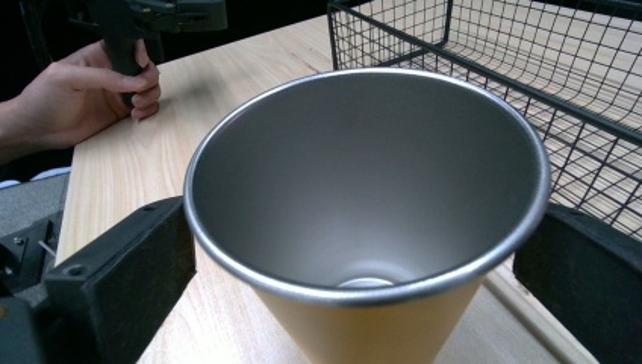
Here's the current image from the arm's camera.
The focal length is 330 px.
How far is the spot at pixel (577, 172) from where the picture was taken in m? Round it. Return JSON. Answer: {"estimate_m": 0.21}
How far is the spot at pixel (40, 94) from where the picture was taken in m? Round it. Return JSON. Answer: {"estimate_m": 0.28}
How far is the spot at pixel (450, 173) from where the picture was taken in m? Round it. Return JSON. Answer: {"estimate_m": 0.11}
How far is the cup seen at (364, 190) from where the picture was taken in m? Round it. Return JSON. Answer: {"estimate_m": 0.14}
